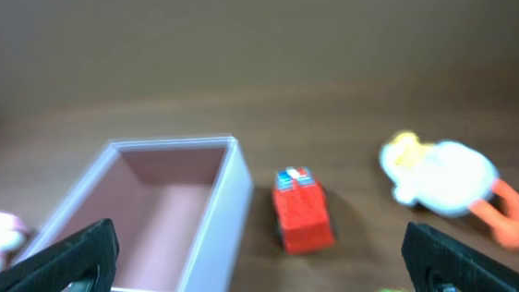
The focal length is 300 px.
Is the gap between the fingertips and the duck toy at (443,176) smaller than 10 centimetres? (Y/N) N
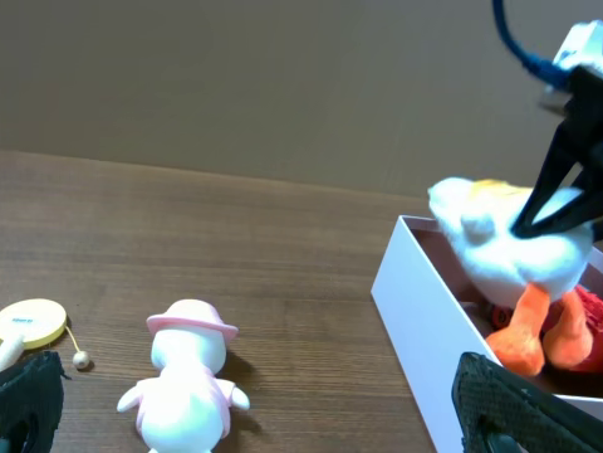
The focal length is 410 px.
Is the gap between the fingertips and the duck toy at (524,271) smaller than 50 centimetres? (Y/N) Y
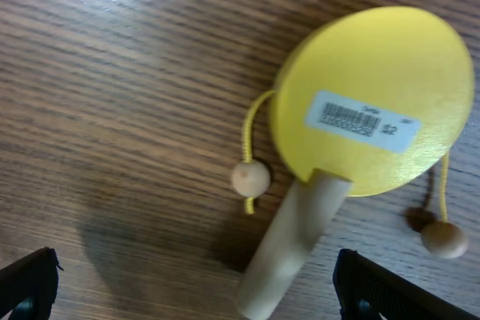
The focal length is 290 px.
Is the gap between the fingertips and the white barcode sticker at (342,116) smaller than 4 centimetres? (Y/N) N
